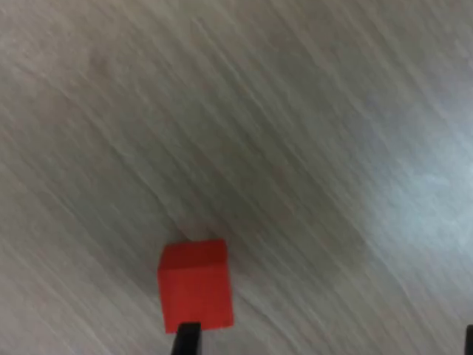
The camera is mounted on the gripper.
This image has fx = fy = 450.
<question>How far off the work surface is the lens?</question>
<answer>178 mm</answer>
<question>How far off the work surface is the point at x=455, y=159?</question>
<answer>0 mm</answer>
